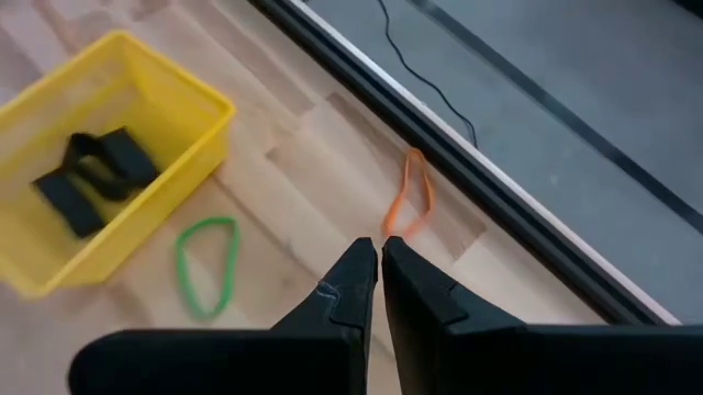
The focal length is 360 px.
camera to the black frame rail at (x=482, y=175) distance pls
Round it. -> The camera sees the black frame rail at (x=482, y=175) at a depth of 28 centimeters.
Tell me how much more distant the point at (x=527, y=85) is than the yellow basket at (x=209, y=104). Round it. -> The point at (x=527, y=85) is farther from the camera than the yellow basket at (x=209, y=104) by 123 centimeters.
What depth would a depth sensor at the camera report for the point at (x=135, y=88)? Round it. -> From the lens, the point at (x=135, y=88) is about 28 centimeters away.
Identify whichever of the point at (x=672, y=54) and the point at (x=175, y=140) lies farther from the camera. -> Between the point at (x=672, y=54) and the point at (x=175, y=140), the greater distance from the camera belongs to the point at (x=672, y=54).
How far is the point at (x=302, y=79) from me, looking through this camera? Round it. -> Relative to the camera, the point at (x=302, y=79) sits at a depth of 32 centimeters.
